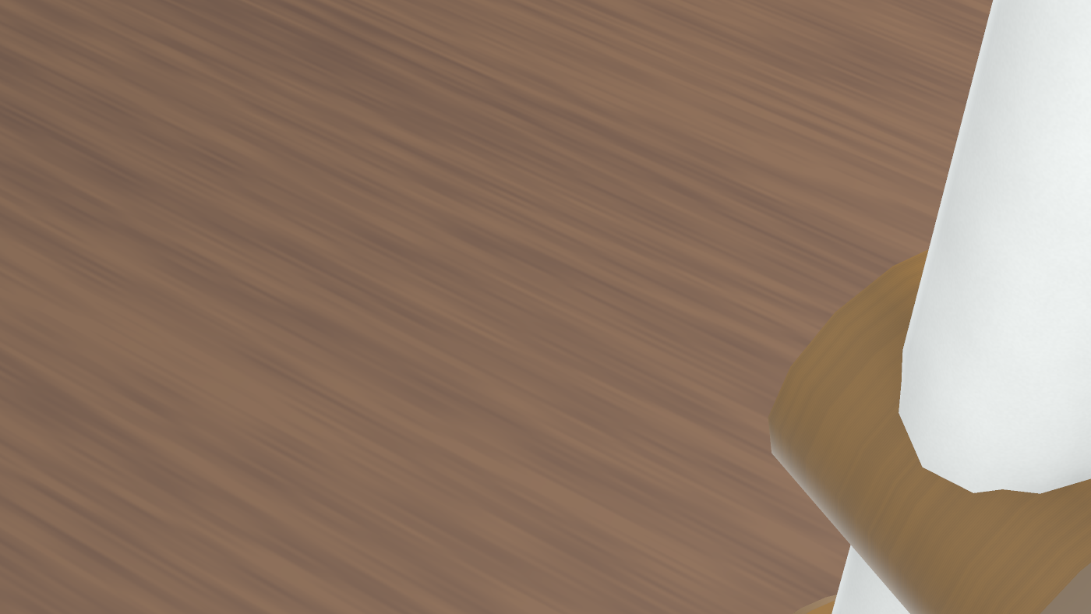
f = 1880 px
The real-world distance between the point at (x=419, y=532) and the point at (x=1067, y=326) is approximately 29.9cm.
The point at (x=807, y=319) is at a depth of 67.9cm.
From the point at (x=1053, y=104) to the point at (x=772, y=470) it is 32.1cm.
The estimated depth of the point at (x=772, y=470) from the camera is 63.4cm.
From the viewpoint of this photo, the point at (x=381, y=354) is 66.2cm away.
The estimated depth of the point at (x=1053, y=104) from the camera is 32.6cm.
The z-distance from the camera to the point at (x=419, y=532) is 61.3cm.
In camera coordinates, the point at (x=1067, y=326) has a depth of 35.8cm.
